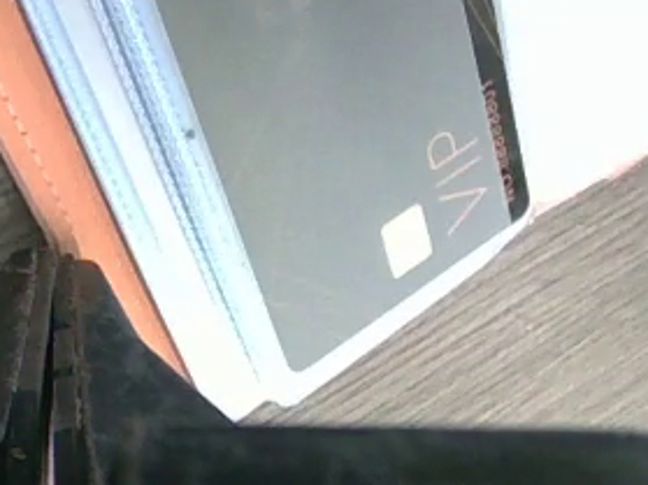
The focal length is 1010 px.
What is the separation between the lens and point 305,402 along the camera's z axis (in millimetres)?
196

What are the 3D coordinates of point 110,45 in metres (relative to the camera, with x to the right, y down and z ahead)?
(-0.029, -0.027, 0.132)

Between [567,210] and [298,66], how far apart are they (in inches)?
3.42

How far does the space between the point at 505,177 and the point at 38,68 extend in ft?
0.287

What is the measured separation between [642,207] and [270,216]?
103 mm

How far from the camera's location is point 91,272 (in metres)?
0.130

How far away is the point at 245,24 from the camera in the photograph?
142mm

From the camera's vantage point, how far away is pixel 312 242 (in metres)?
0.164

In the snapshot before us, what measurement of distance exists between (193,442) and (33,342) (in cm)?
7.2

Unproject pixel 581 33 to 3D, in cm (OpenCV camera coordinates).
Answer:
(4.2, -3.6, 18.4)

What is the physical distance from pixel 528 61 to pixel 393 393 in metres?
0.070

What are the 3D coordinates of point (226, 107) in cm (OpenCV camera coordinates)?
(-1.4, -1.9, 14.5)

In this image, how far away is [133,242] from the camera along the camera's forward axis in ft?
0.483

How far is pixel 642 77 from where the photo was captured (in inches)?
7.79

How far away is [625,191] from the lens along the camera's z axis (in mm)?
226

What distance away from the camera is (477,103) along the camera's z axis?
6.85 inches

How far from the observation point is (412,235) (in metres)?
0.177
